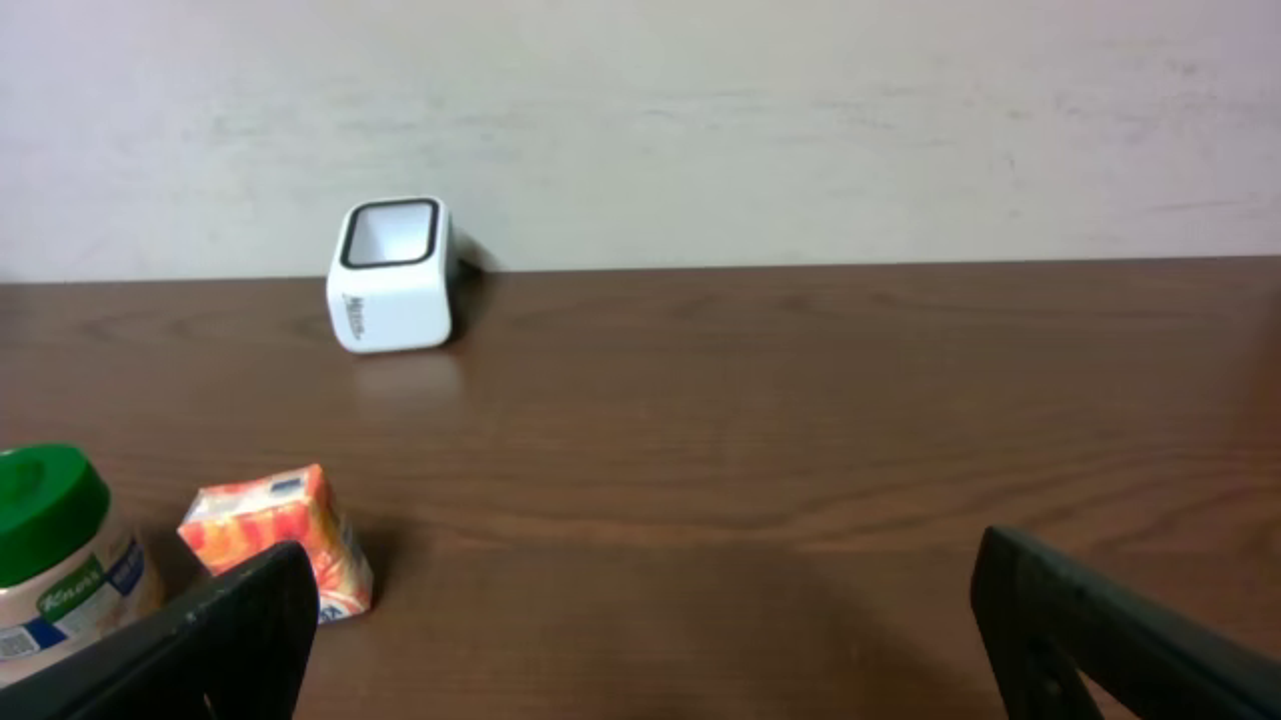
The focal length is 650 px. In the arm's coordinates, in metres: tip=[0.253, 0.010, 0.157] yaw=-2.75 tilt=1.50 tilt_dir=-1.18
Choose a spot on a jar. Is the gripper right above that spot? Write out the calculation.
Jar: pixel (49, 551)
Where the gripper would land: below the picture
Gap right in the picture ≈ -0.234 m
Gap up in the picture ≈ 0.114 m
Picture right, in the arm's axes = (cos(yaw), sin(yaw)) = (cos(-2.75), sin(-2.75)) = (-0.924, -0.382)
Picture up, in the arm's axes = (-sin(yaw), cos(yaw)) = (0.382, -0.924)
Move = gap right × picture right + gap up × picture up = -0.234 × (-0.924, -0.382) + 0.114 × (0.382, -0.924) = (0.260, -0.016) m
Target = tip + move = (0.253, 0.010) + (0.260, -0.016) = (0.513, -0.006) m
Distance to move = √(0.260² + (-0.016)²) = 0.260 m
Lined up (within 0.02 m)? 0.260 ≥ 0.02, so no
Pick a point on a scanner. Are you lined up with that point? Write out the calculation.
Scanner: pixel (391, 275)
Where the gripper would land: below the picture
Gap right in the picture ≈ -0.182 m
Gap up in the picture ≈ 0.368 m
Picture right, in the arm's axes = (cos(yaw), sin(yaw)) = (cos(-2.75), sin(-2.75)) = (-0.924, -0.382)
Picture up, in the arm's axes = (-sin(yaw), cos(yaw)) = (0.382, -0.924)
Move = gap right × picture right + gap up × picture up = -0.182 × (-0.924, -0.382) + 0.368 × (0.382, -0.924) = (0.309, -0.271) m
Target = tip + move = (0.253, 0.010) + (0.309, -0.271) = (0.562, -0.261) m
Distance to move = √(0.309² + (-0.271)²) = 0.411 m
Lined up (within 0.02 m)? 0.411 ≥ 0.02, so no
